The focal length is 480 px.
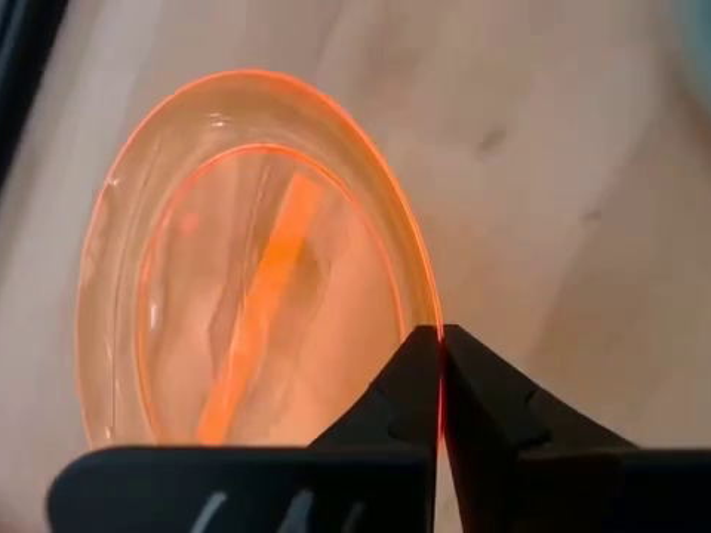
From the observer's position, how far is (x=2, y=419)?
0.26m

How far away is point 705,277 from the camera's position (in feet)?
0.53

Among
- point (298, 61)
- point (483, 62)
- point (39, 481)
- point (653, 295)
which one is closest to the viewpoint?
point (653, 295)

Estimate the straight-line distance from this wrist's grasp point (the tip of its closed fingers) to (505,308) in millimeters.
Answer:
86

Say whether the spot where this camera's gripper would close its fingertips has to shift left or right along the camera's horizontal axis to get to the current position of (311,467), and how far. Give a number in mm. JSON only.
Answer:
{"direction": "left", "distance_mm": 22}

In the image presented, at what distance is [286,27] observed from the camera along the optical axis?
22.2 centimetres

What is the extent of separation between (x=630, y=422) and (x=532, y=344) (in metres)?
0.04

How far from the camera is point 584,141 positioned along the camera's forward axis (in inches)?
7.00

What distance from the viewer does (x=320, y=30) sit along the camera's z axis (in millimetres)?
216

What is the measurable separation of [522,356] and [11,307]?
260 mm

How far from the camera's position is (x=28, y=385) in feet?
0.85

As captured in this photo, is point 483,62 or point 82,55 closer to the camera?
point 483,62

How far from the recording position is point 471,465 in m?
0.07

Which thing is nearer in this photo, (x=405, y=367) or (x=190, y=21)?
(x=405, y=367)

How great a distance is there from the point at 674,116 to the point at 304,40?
0.16m

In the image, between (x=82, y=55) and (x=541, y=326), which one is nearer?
(x=541, y=326)

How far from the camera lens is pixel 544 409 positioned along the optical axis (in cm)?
6.5

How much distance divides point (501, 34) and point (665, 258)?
0.11m

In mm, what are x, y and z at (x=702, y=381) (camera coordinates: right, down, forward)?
(123, 41, 160)

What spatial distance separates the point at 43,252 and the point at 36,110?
3.01 inches

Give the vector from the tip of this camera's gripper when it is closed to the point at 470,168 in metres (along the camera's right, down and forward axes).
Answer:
(0.028, -0.060, 0.083)

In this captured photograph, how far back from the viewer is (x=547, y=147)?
0.597ft

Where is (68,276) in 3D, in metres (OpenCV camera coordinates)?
(-0.145, 0.005, 0.254)

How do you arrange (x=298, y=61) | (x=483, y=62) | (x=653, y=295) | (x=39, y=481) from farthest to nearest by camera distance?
(x=39, y=481)
(x=298, y=61)
(x=483, y=62)
(x=653, y=295)

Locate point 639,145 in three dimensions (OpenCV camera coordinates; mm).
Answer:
(106, -45, 171)

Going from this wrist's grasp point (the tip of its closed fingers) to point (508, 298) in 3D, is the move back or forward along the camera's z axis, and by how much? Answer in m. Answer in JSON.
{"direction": "forward", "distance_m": 0.075}

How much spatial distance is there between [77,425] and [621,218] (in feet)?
0.88
